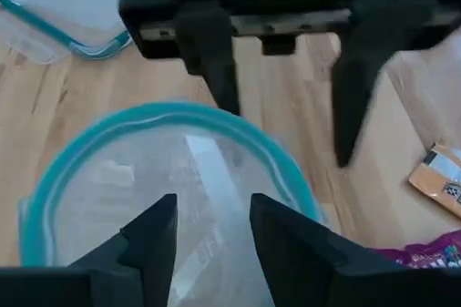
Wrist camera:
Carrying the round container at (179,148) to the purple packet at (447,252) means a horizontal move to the right in the frame.
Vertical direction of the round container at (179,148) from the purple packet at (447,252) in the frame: up
